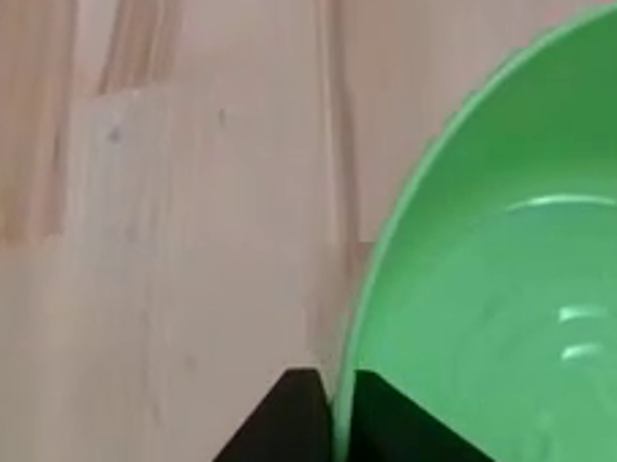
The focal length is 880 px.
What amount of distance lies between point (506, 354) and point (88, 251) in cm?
17.1

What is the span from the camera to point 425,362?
0.145 m

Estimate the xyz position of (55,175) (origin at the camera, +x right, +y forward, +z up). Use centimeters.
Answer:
(-8.6, 30.0, 1.9)

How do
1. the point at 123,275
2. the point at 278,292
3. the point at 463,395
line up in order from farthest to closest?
the point at 123,275 > the point at 278,292 > the point at 463,395

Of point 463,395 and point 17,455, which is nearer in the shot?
point 463,395

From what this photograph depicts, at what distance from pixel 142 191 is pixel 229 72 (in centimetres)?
4.7

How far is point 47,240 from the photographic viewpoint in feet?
0.961

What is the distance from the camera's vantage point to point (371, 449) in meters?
0.085

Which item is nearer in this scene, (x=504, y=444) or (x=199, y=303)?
(x=504, y=444)

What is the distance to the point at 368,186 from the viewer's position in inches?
9.93

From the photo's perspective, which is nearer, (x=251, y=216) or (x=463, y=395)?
(x=463, y=395)

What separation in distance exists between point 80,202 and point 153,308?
0.162 ft

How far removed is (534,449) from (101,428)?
0.508ft

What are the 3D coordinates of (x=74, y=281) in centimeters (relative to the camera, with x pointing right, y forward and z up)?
(-7.6, 28.4, -1.6)

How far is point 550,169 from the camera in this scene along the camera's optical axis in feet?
0.495

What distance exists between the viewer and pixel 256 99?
27.5cm

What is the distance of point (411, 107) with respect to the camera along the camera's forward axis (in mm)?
254

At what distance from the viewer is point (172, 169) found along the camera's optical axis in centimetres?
28.1

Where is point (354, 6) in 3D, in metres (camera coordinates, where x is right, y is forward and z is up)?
(0.013, 0.271, 0.067)

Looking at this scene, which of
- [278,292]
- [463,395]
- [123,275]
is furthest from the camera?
[123,275]

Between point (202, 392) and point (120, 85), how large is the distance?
4.36 inches

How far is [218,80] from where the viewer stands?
0.283 meters

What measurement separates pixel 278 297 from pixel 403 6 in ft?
0.304
